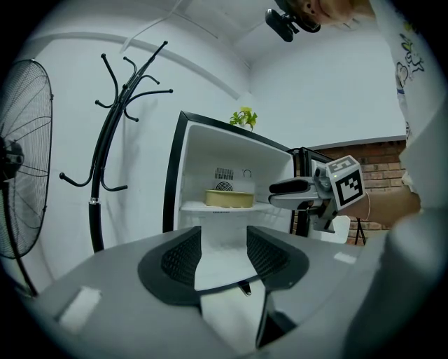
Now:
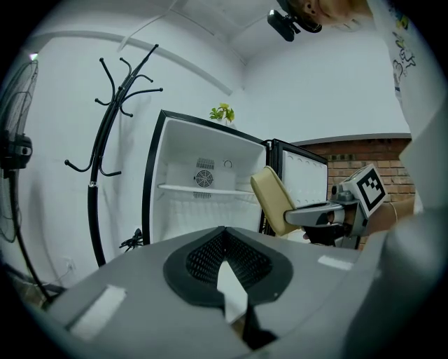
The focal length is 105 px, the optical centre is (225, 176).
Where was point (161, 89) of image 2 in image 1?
[171, 90]
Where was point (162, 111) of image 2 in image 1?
[182, 113]
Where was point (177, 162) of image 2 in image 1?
[193, 173]
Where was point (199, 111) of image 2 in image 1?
[208, 115]
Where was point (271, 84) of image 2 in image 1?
[279, 87]
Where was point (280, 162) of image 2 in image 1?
[310, 172]
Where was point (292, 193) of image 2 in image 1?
hidden
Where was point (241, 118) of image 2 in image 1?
hidden
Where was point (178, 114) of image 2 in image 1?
[202, 118]
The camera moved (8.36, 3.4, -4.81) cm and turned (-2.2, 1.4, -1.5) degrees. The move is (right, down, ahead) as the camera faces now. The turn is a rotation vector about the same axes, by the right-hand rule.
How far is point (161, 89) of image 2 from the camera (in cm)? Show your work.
Match in image 1: (171, 90)
Lens distortion: too large to triangulate
Estimated depth ≈ 40.3 cm
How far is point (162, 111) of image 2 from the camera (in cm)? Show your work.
Match in image 1: (182, 113)
Lens distortion: too large to triangulate
Estimated depth ≈ 24.7 cm
